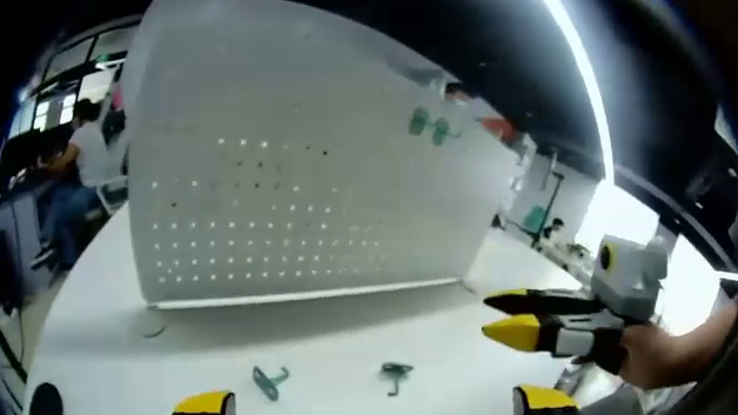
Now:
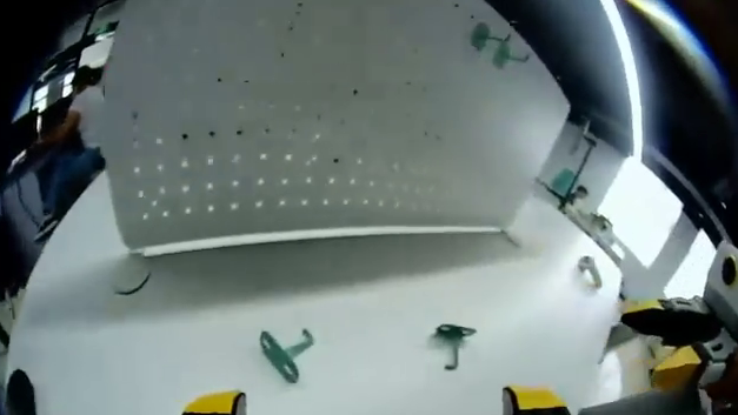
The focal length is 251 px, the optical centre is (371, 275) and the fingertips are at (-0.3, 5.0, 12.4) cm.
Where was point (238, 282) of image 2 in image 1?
[235, 333]
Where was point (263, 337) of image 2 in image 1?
[254, 370]
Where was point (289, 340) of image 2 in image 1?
[273, 373]
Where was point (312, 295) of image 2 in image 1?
[291, 342]
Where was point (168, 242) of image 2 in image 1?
[179, 300]
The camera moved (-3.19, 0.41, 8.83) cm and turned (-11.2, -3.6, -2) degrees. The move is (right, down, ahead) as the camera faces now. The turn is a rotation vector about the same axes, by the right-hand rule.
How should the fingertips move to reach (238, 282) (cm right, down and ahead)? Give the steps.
Match in image 1: (235, 333)
Lens distortion: too large to triangulate
Estimated depth ≈ 21.8 cm
Right of the camera ≈ -12.9 cm
Down from the camera ≈ 0.7 cm
From the fingertips = (right, down, depth) - fingertips = (-12.9, 0.7, 21.8) - (-0.3, 5.0, 12.4) = (-12.6, -4.3, 9.4) cm
Would closing now pinch that exact spot? no
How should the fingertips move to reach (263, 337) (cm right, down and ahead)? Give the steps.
Match in image 1: (254, 370)
Lens distortion: too large to triangulate
Estimated depth ≈ 17.2 cm
Right of the camera ≈ -8.2 cm
Down from the camera ≈ 4.7 cm
From the fingertips = (right, down, depth) - fingertips = (-8.2, 4.7, 17.2) - (-0.3, 5.0, 12.4) = (-7.9, -0.3, 4.8) cm
Would closing now pinch that exact spot? no
